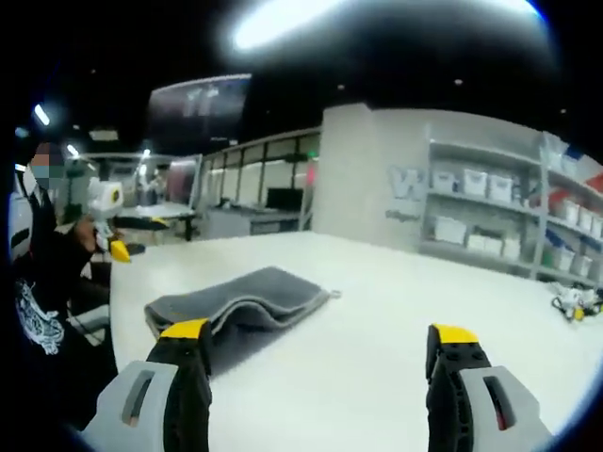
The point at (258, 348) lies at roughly 25 centimeters from the camera.
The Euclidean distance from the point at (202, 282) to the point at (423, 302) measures 55 centimeters.
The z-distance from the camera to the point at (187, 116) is 65 centimeters.
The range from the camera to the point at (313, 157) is 381 centimeters.
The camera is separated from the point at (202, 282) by 41 centimeters.
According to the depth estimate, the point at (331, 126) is 287 centimeters from the camera.
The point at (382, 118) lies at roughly 256 centimeters from the camera.
